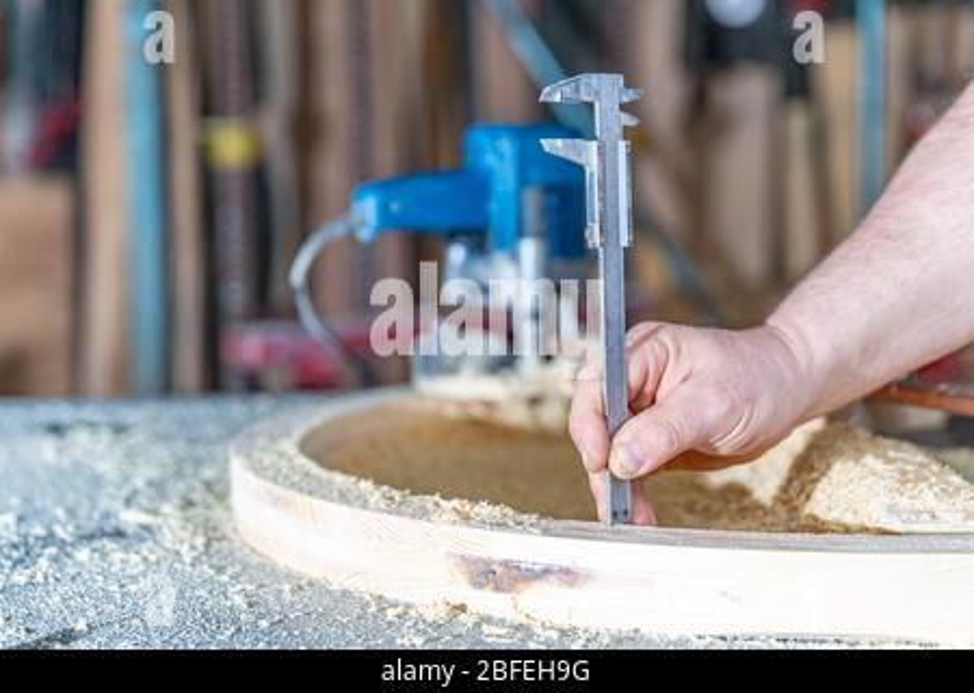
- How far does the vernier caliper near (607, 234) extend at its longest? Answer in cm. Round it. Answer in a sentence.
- From one end to the other, the vernier caliper near (607, 234) is roughly 23 cm.
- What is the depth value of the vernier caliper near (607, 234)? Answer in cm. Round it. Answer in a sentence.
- The depth of the vernier caliper near (607, 234) is 111 cm.
